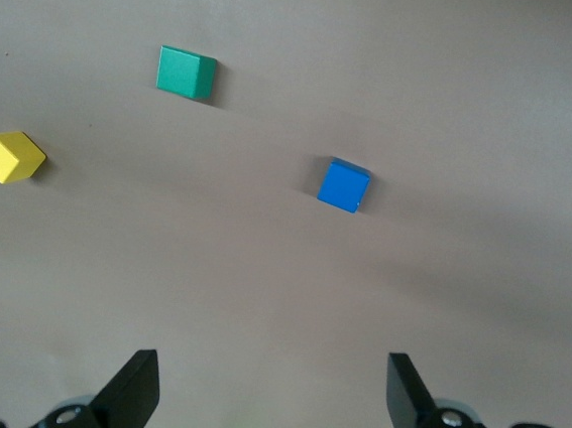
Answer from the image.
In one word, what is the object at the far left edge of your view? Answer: Block
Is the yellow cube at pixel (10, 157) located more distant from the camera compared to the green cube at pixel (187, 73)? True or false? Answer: true
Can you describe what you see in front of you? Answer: I see a green, a yellow and a blue block spread out on a plain greyish-beige surface, with my two dark gripper fingers at the bottom of the view.
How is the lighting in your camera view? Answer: Soft and fairly dim, with faint shadows
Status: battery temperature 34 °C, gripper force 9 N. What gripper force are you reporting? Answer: My gripper force is 9 N.
